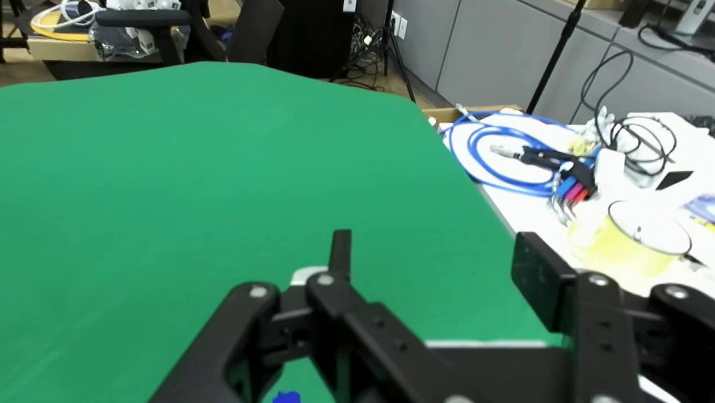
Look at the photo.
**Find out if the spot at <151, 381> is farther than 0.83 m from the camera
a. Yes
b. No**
b.

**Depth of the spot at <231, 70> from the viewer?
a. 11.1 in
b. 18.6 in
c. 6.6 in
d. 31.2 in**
d.

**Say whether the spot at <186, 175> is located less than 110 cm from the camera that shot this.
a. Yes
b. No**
a.

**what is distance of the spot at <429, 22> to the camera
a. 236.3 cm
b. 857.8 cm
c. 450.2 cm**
a.

